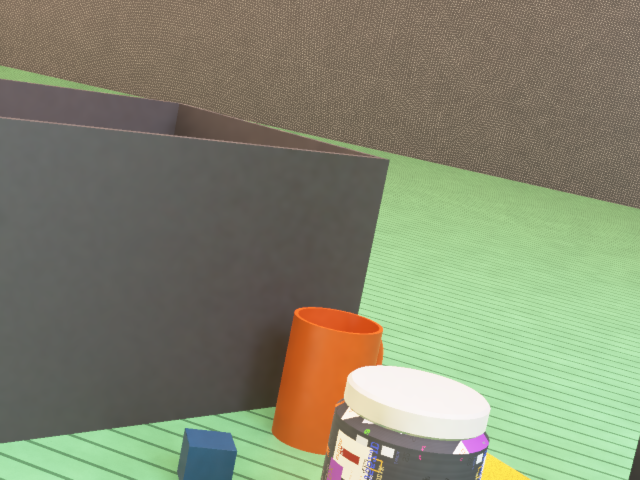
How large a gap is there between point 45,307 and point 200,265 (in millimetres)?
132

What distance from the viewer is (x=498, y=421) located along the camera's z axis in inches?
39.10

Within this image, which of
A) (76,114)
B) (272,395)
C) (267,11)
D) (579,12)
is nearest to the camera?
(272,395)

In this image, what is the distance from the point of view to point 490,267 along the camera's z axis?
1.860 metres

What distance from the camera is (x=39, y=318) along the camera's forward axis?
2.371 feet

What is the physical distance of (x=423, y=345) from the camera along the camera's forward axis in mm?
1222

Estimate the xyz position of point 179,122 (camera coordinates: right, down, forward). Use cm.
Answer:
(-14.7, -12.3, 112.6)

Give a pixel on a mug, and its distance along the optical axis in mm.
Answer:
[321, 372], 811 mm

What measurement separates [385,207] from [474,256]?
48.3cm

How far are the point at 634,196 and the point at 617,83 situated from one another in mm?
398

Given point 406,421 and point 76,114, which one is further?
point 76,114

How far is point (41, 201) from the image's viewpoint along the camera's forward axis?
0.701m

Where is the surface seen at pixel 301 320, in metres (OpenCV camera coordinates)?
(-0.014, 0.062, 0.820)

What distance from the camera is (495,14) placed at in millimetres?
3871

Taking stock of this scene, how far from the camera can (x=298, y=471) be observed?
78.0 centimetres

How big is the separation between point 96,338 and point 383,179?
0.992ft

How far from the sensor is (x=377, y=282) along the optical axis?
1533 millimetres

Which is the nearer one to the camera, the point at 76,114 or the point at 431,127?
the point at 76,114
